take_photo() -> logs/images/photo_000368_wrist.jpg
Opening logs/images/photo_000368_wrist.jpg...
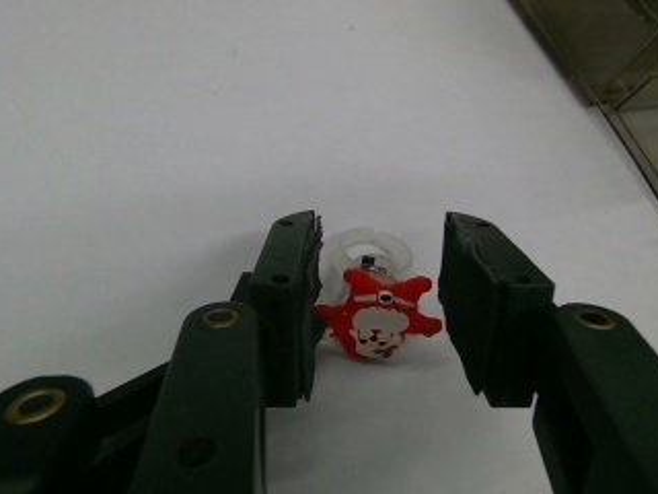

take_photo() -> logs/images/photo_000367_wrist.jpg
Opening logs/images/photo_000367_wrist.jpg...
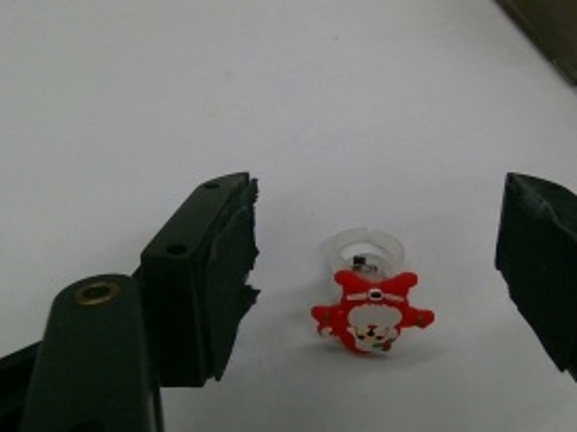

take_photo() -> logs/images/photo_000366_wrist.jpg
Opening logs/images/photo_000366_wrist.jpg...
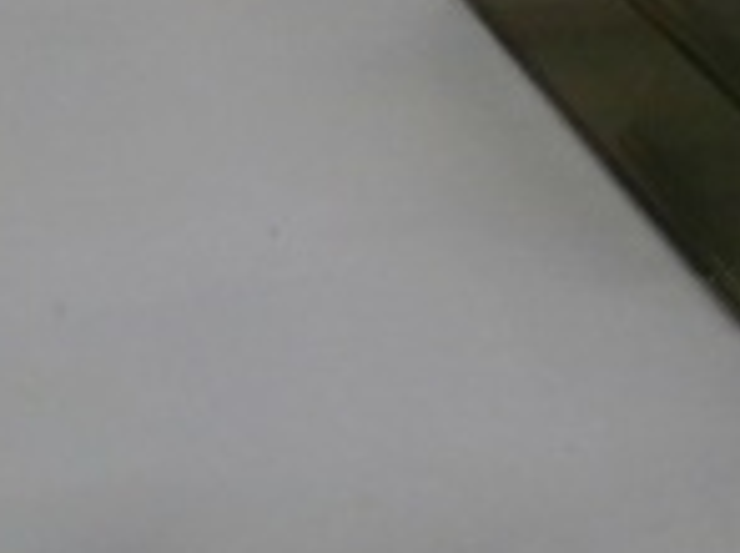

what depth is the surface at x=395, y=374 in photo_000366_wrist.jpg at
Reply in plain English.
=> Along the camera's viewing axis, the surface at x=395, y=374 in photo_000366_wrist.jpg is 0.203 m out.
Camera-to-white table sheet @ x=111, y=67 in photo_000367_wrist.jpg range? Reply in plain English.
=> The z-distance from the camera to the white table sheet @ x=111, y=67 in photo_000367_wrist.jpg is 0.168 m.
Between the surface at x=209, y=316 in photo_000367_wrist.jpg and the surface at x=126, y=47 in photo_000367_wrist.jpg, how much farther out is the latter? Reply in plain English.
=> The front-to-back separation from the surface at x=209, y=316 in photo_000367_wrist.jpg back to the surface at x=126, y=47 in photo_000367_wrist.jpg is 0.097 m.
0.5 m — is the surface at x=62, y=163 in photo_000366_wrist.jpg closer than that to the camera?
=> Yes
